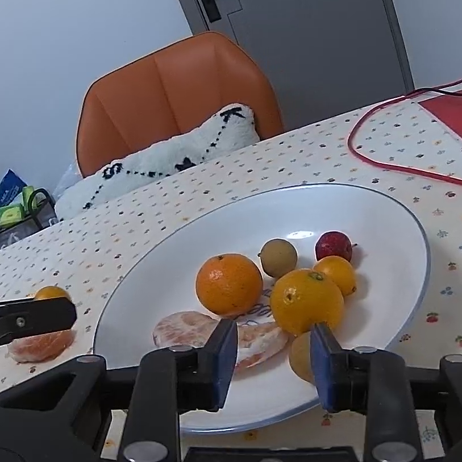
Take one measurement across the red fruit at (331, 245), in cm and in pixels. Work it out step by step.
Actual size: about 2.4 cm
Endpoints: (315, 245), (352, 247)
Size in pixels = sqrt((352 - 315)^2 + (247 - 245)^2) = 37 px
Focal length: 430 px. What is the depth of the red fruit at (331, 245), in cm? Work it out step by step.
Distance from the camera = focal length * actual size / size in pixels = 430 * 2.4 / 37 = 27.9 cm
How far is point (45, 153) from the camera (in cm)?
191.8
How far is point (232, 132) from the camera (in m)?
0.89
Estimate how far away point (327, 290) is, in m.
0.22
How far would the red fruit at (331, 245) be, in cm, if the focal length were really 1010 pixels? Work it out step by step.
Distance from the camera = focal length * actual size / size in pixels = 1010 * 2.4 / 37 = 65.5 cm
